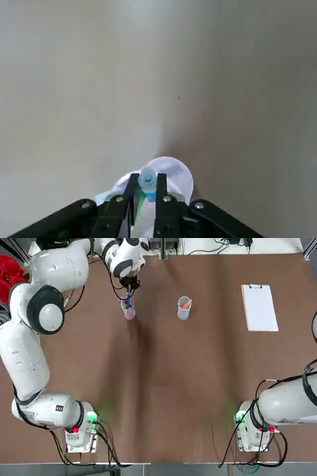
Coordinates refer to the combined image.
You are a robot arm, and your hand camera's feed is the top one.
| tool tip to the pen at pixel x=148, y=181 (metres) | 0.01 |
